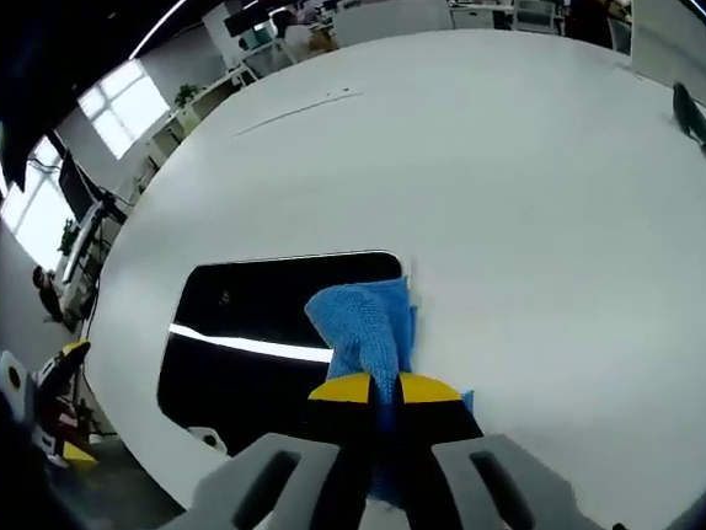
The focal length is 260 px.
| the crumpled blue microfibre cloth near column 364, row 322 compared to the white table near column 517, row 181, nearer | the crumpled blue microfibre cloth |
